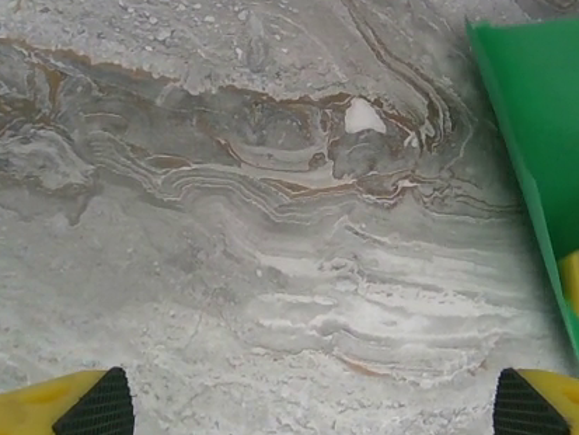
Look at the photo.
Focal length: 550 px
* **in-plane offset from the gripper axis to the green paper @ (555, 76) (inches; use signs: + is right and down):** 5, 0
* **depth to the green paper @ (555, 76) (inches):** 11
